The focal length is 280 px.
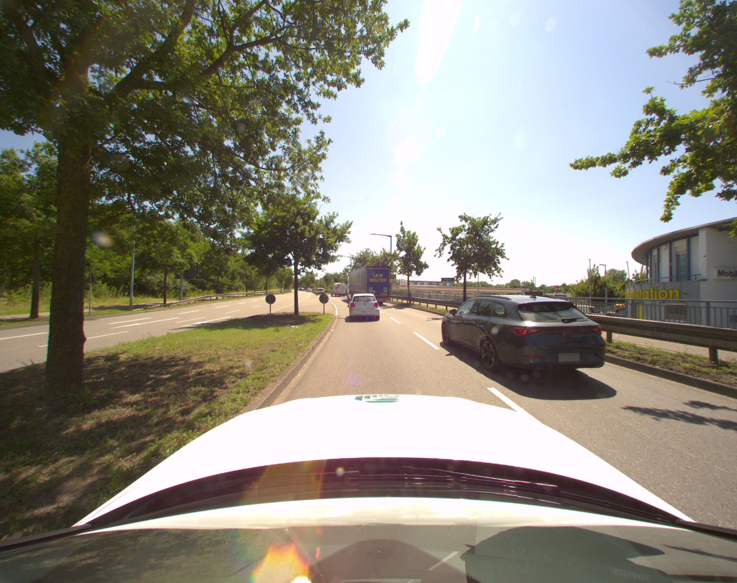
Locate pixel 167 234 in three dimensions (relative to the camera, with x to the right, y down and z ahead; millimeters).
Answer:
(-4950, -1296, 6622)

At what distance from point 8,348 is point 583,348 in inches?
586

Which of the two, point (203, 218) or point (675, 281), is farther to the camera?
point (675, 281)

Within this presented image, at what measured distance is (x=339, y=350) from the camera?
7.41 m

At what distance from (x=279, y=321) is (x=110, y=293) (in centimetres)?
2817

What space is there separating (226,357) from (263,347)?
1.16m

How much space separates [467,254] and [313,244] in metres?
9.10

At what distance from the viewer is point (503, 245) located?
1481 cm

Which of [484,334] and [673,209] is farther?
[673,209]

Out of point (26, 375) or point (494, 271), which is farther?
point (494, 271)

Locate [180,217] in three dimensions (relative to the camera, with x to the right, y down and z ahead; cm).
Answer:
(-379, -141, 542)

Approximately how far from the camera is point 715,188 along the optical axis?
5.16 meters

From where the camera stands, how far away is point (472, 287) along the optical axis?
61.7 meters

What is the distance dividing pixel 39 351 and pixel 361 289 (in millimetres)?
24990

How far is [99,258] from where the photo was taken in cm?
2779

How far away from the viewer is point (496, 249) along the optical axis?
14.7 meters

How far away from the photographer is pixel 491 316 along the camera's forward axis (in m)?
5.43

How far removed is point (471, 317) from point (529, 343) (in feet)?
6.63

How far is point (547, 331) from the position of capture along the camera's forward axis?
4.29 m

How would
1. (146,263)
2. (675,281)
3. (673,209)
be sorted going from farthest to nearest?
(146,263) > (675,281) > (673,209)

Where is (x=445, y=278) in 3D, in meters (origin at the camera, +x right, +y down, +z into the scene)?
(17.08, -2.65, 65.56)

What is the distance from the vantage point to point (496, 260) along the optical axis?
15.8 m

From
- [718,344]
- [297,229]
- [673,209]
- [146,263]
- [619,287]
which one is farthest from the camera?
[619,287]
